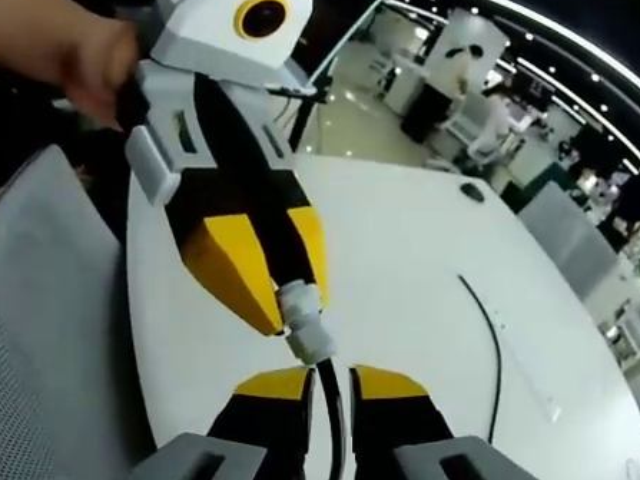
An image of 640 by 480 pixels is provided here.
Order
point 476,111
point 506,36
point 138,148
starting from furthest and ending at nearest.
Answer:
point 506,36 > point 476,111 > point 138,148

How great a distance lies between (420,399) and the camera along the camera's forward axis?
0.077 meters

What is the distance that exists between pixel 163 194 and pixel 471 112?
3.275 m

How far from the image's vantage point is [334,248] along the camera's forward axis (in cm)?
48.3

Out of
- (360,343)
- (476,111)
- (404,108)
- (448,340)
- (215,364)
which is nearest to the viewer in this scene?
(215,364)

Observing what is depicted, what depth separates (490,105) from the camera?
2.443 meters

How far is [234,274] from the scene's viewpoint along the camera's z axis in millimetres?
103

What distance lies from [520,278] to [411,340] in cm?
47.9

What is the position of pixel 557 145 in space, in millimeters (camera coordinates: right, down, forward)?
(4077, -1540, 3813)

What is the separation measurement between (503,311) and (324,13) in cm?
75.5

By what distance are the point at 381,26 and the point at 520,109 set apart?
10.772 ft

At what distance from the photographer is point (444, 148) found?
3.072 meters

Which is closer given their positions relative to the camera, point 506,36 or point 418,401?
point 418,401

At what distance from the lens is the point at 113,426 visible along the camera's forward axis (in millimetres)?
198

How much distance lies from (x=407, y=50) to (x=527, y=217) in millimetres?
4910

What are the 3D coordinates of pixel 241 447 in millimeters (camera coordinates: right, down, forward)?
(-17, 46, 54)

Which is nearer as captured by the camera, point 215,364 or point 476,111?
point 215,364

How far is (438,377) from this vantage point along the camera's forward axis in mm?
382

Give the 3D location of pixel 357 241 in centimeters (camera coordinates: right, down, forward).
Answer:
(6.4, 0.3, 51.9)

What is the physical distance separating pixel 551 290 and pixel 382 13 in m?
5.789

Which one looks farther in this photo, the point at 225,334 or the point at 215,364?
the point at 225,334

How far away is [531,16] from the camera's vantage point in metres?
2.775

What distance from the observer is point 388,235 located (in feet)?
1.863
